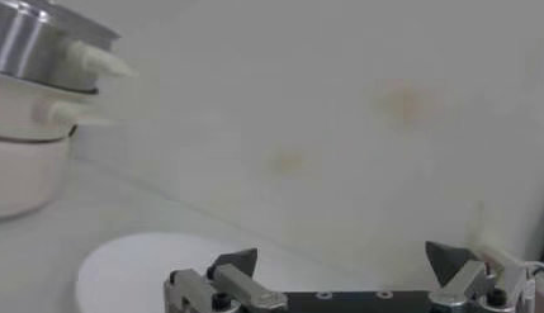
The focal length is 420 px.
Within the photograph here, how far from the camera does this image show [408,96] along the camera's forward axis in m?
0.73

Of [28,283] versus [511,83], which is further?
[511,83]

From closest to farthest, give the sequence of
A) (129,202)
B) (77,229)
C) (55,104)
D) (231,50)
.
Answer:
1. (55,104)
2. (77,229)
3. (129,202)
4. (231,50)

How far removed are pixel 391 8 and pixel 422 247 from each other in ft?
1.44

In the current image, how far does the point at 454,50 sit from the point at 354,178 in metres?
0.29

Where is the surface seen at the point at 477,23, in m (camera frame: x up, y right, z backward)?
(0.240, 0.369, -0.711)

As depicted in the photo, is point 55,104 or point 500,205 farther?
point 500,205

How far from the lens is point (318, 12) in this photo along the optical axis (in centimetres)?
72.1

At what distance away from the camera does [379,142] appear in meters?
0.74

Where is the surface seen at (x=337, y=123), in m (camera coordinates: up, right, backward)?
(0.058, 0.119, -0.737)

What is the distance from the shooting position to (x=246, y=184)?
752 millimetres

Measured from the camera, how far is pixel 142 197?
70.2 cm

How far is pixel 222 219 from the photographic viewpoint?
753 mm

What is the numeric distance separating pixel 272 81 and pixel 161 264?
0.38 m

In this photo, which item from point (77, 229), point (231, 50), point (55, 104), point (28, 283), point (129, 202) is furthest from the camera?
point (231, 50)

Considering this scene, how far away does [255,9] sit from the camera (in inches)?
28.59

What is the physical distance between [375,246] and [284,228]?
0.564 feet

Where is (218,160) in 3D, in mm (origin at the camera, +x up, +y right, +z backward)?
(-7, -91, -750)

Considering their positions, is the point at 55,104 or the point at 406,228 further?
the point at 406,228

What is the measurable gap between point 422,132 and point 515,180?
0.20 metres

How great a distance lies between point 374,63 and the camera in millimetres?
725

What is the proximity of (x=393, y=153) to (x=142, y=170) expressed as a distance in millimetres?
443

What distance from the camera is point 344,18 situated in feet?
2.36
